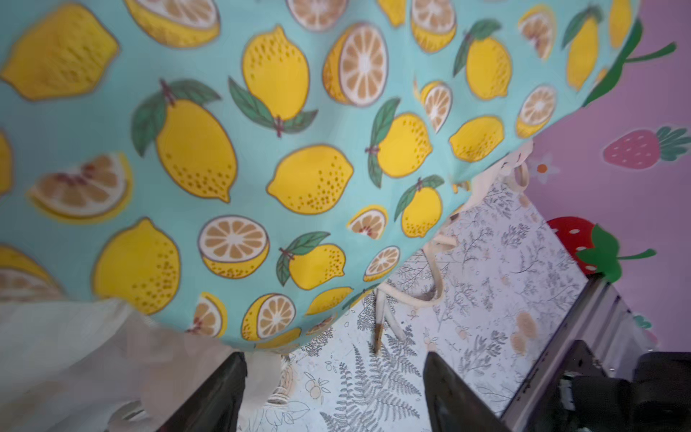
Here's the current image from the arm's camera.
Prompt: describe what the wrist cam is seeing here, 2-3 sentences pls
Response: Several patterned fabrics fill the view, with a light blue one covered in lemons and lemon slices across the upper left. Below it is a white fabric with grey fern-like leaves and pale flowers, and at the right is a pink one with strawberries. Dark gripper fingers poke in at the bottom edge, and there's plain whitish material in the lower left corner.

Prompt: If you measured straight from the surface at x=246, y=210 to the surface at x=113, y=113 with a ruler, what would you get? Round it.
Response: 2 in.

Prompt: Estimate the camera's range to the fern sheet @ x=505, y=269. Round it.
Response: 16 in.

Prompt: How far does the camera sit from the surface at x=539, y=17? Round it.
Response: 5 in.

Prompt: need distance the surface at x=580, y=194 to the fern sheet @ x=505, y=269
Round it.
Response: 11 in.

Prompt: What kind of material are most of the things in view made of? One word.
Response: Fabric

